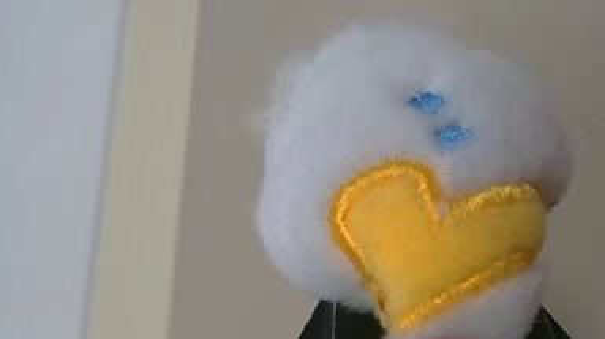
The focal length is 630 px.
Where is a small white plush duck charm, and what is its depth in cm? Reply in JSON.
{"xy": [419, 160], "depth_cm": 6.8}
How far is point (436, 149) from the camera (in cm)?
6.8
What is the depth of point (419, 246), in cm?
6.5
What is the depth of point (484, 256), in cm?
6.5
